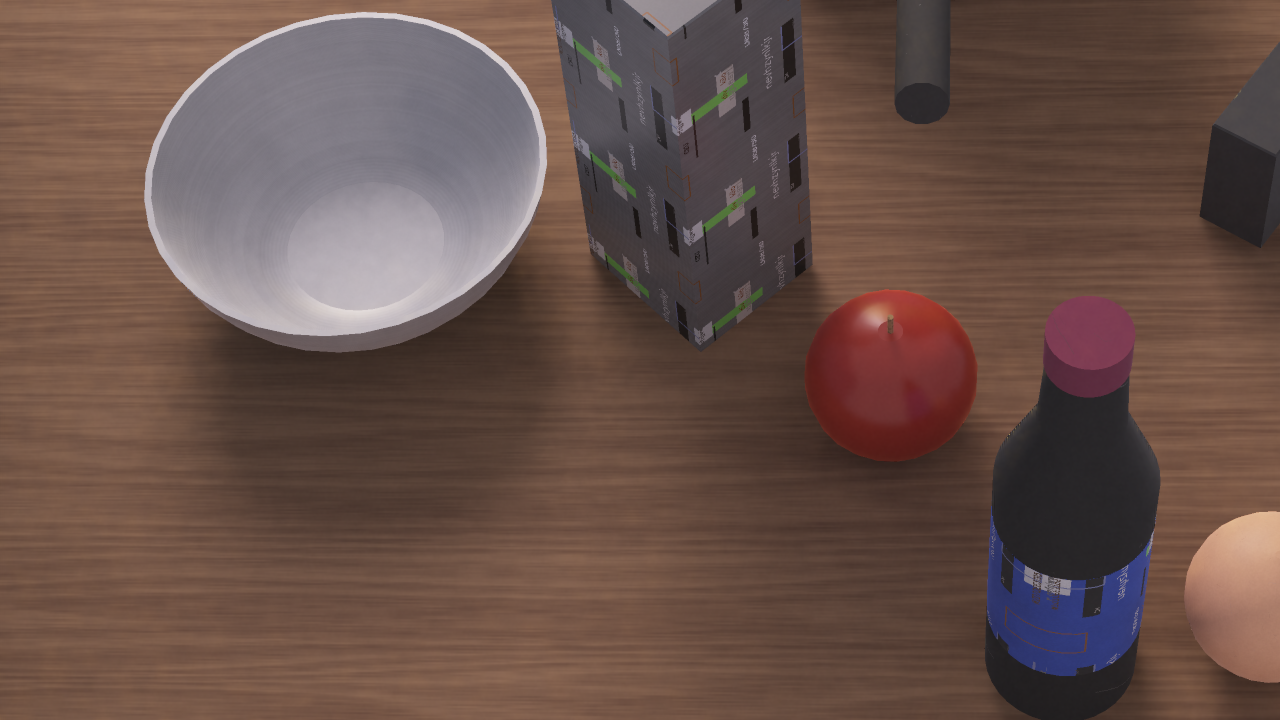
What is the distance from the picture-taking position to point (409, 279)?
1.284 meters

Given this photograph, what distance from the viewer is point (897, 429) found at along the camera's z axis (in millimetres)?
1174

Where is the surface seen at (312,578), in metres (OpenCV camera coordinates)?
(-0.137, 0.091, 1.208)

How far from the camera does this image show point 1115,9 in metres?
1.344

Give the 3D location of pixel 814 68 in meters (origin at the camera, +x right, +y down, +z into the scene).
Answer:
(0.081, -0.135, 1.338)

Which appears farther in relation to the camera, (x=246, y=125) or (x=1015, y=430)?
(x=246, y=125)

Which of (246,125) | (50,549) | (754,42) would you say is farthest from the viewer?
(246,125)

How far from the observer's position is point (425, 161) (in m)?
1.315

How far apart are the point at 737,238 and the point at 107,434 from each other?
287 mm

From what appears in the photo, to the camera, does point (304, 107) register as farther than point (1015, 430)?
Yes

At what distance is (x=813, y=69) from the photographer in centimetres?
133.8

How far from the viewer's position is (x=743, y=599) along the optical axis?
118.7 centimetres

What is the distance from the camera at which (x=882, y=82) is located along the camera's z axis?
133.1cm

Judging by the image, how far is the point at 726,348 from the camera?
4.120 ft

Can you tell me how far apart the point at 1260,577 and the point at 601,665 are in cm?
26.5

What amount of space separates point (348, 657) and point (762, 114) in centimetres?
27.8

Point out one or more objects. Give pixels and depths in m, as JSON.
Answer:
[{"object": "bottle", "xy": [1072, 525], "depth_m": 1.025}]

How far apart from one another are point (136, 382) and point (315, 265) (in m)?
0.095
